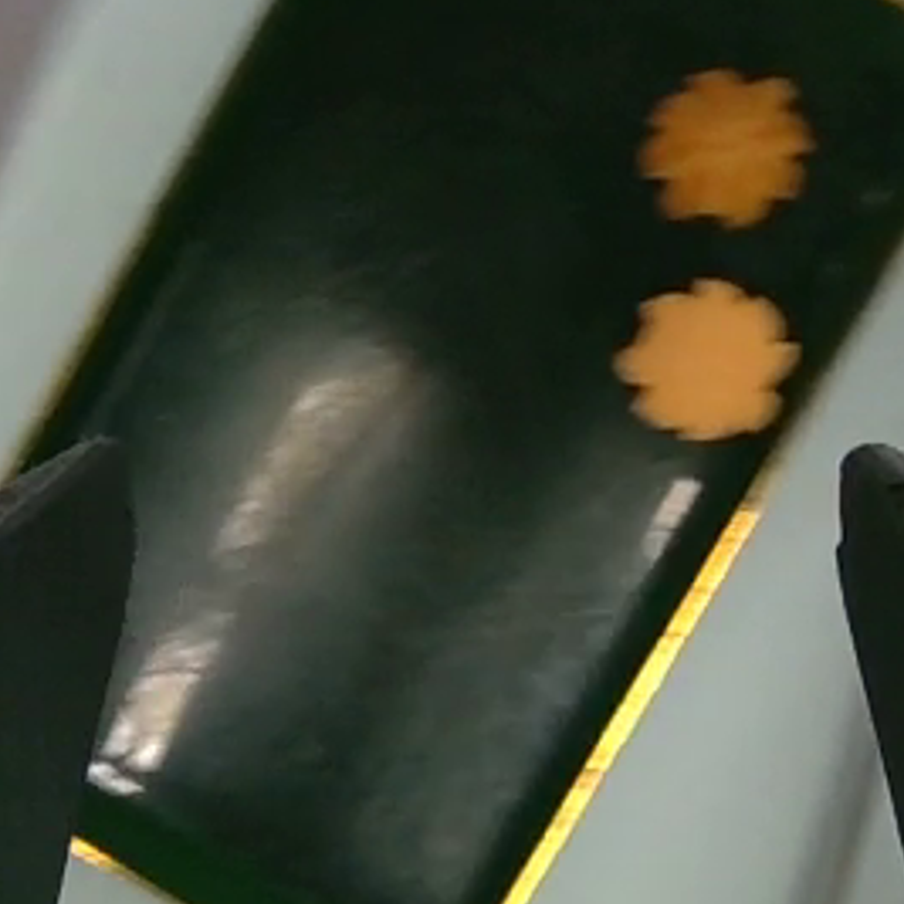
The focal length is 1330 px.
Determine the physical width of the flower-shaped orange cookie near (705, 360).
About 4 centimeters

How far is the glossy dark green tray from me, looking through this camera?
About 38 centimeters

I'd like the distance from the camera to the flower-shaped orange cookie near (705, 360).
About 36 centimeters

